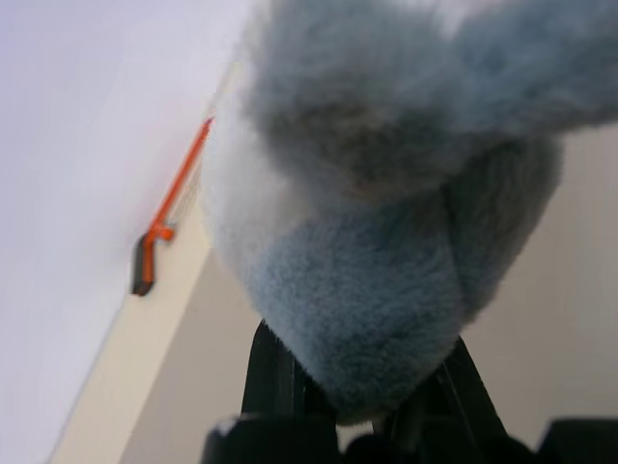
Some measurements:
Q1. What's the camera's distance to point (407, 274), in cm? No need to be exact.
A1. 6 cm.

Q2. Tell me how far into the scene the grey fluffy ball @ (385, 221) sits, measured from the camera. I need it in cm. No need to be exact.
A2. 6 cm.

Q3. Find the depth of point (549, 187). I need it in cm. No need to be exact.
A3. 6 cm.

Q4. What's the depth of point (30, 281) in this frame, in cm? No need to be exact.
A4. 44 cm.

